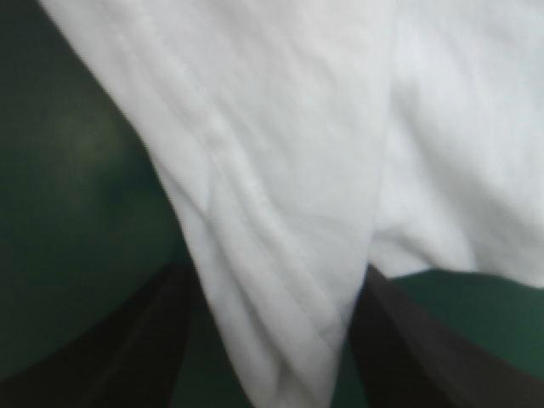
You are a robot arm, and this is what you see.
measured depth of point (169,172)	10.3 centimeters
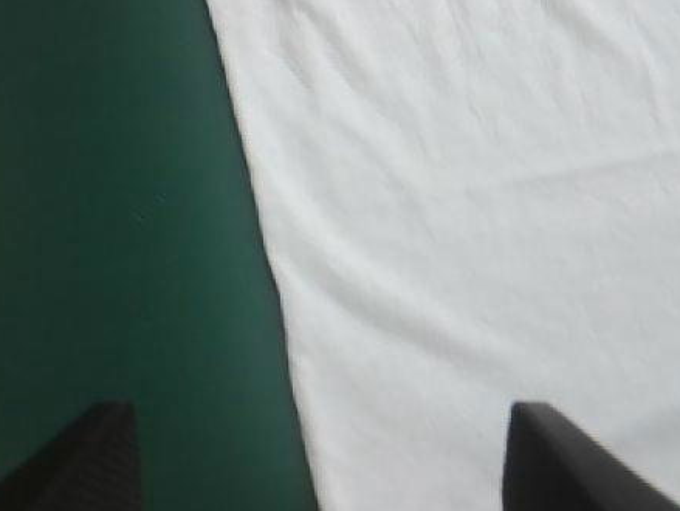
measured depth of point (151,195)	35.1 centimeters
